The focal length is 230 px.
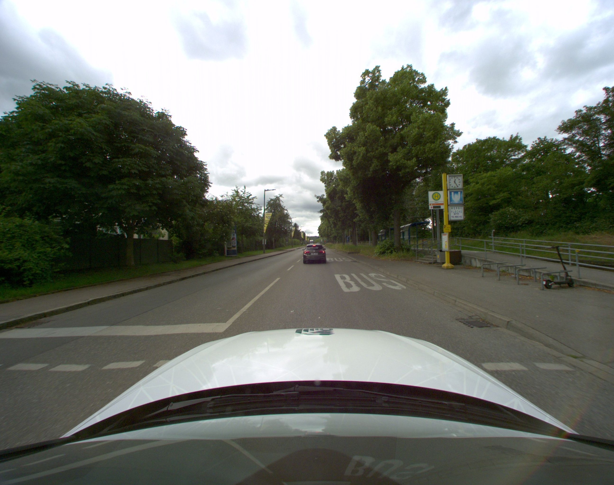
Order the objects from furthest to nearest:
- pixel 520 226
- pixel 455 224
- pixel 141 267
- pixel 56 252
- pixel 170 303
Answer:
pixel 455 224
pixel 520 226
pixel 141 267
pixel 56 252
pixel 170 303

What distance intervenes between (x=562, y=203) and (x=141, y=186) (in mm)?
30910

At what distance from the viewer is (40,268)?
26.8 ft

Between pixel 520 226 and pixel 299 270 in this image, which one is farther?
pixel 520 226

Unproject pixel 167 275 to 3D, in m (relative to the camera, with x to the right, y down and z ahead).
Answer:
(-7.58, 1.80, 12.13)

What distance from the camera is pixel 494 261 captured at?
1059cm

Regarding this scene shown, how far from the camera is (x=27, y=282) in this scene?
8266 millimetres

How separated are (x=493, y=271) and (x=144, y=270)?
712 inches

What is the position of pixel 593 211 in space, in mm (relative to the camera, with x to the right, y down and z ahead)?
(22284, -2315, 18164)

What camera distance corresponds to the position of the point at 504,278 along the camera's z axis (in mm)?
8346

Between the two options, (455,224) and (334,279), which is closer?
(334,279)

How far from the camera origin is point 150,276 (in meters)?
11.8

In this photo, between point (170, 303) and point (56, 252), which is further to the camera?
point (56, 252)

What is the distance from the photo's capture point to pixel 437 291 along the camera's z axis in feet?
20.7

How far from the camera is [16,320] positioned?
5.18 meters

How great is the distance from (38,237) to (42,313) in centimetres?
491

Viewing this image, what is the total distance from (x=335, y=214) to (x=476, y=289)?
24871mm

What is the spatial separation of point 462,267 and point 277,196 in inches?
1993

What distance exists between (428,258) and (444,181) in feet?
17.3

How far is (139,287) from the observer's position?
28.8 feet

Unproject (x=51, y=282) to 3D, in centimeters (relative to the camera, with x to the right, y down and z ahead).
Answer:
(-972, 154, 862)

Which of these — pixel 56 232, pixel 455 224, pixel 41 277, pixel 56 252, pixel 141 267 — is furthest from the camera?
pixel 455 224

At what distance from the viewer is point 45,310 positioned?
5891 mm
